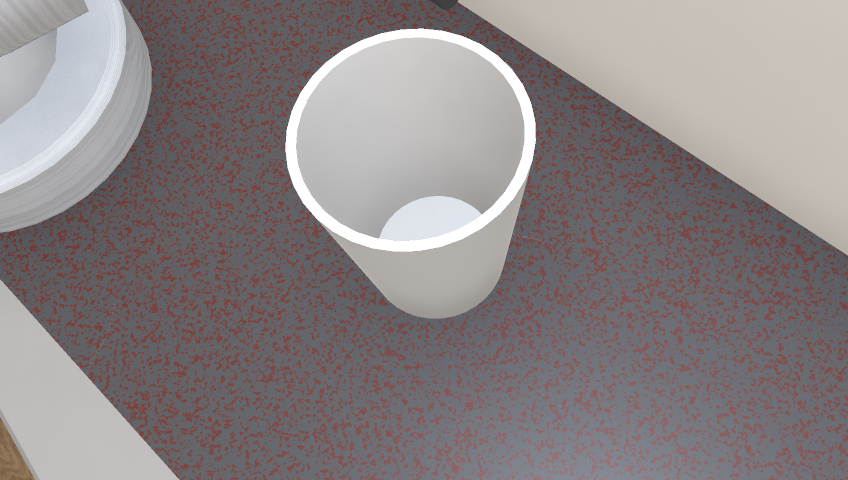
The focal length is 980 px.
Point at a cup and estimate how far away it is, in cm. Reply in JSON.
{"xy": [416, 164], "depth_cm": 33.7}
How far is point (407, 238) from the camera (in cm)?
35.0
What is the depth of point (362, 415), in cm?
33.1
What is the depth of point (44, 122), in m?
0.347
